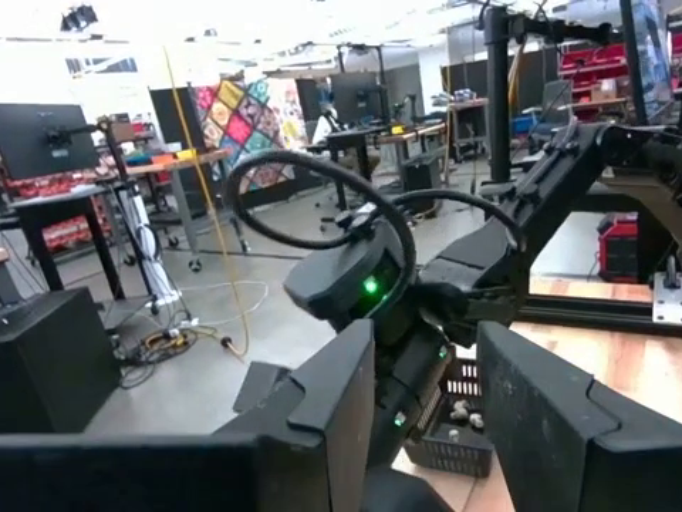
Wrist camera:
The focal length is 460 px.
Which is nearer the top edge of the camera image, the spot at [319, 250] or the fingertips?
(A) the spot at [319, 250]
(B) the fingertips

A

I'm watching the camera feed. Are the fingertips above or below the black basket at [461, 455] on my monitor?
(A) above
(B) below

A

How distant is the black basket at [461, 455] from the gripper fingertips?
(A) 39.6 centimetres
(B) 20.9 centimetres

A

